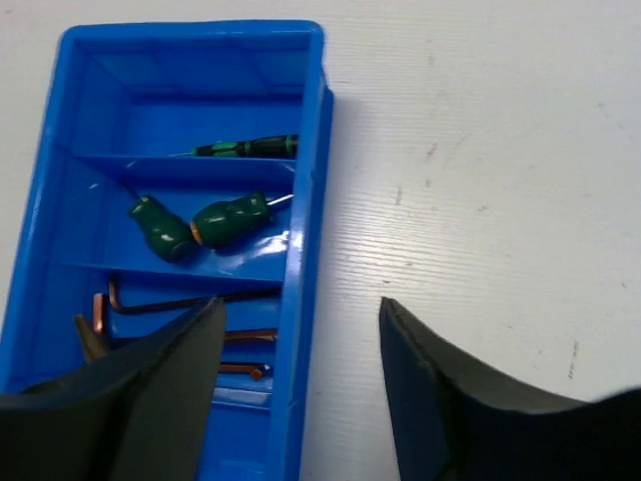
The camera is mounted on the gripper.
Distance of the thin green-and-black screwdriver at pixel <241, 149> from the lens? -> Roughly 34.7cm
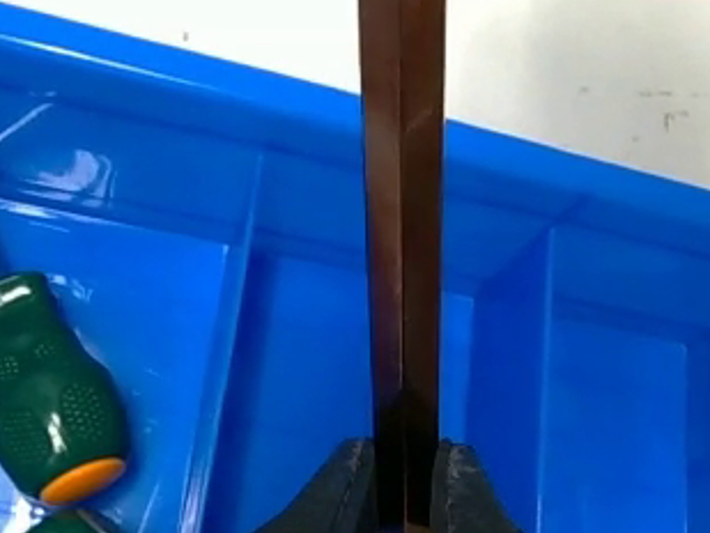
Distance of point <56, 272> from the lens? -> Roughly 27.3cm
